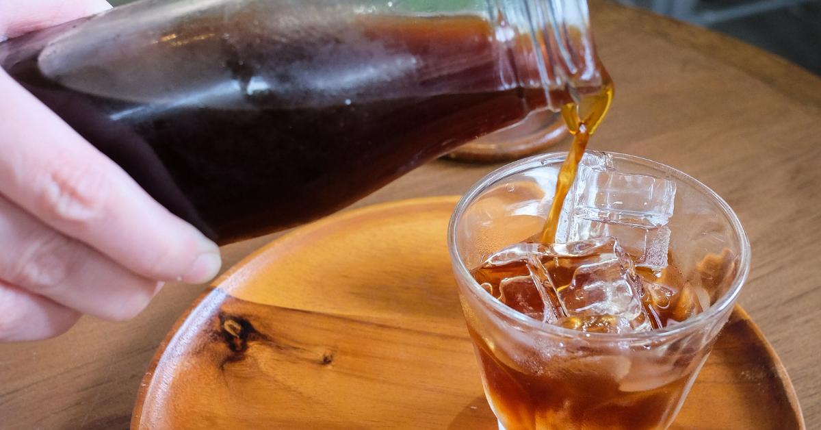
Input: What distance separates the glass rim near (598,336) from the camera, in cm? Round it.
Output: About 21 centimetres from the camera.
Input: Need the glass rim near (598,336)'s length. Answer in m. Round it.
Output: Maybe 0.08 metres.
